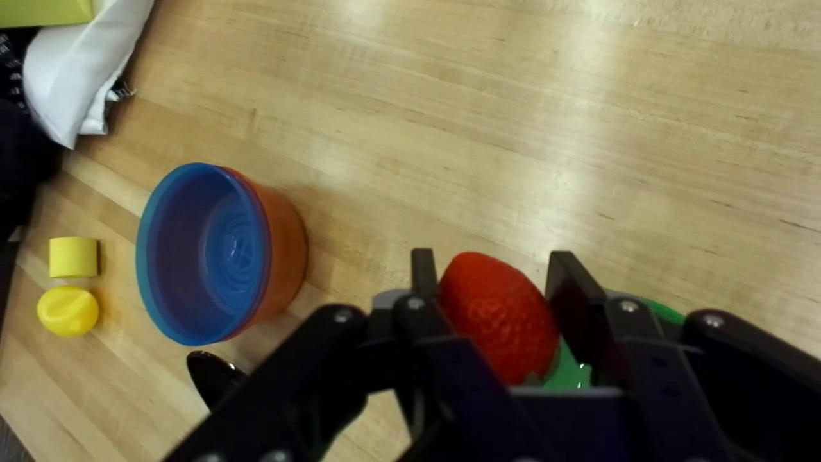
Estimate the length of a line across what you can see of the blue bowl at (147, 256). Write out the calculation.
Real size: about 11.7 cm
Edge pixels: (203, 163), (203, 344)
Apparent size = 344 - 163 = 181 px
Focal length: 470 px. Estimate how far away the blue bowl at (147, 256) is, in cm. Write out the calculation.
Distance from the camera = focal length * real size / apparent size = 470 * 11.7 / 181 = 30.4 cm
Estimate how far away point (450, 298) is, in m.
0.153
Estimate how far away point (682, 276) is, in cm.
22.8
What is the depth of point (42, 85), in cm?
44.9
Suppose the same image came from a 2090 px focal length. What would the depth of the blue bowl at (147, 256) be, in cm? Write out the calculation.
Distance from the camera = focal length * real size / apparent size = 2090 * 11.7 / 181 = 135.1 cm
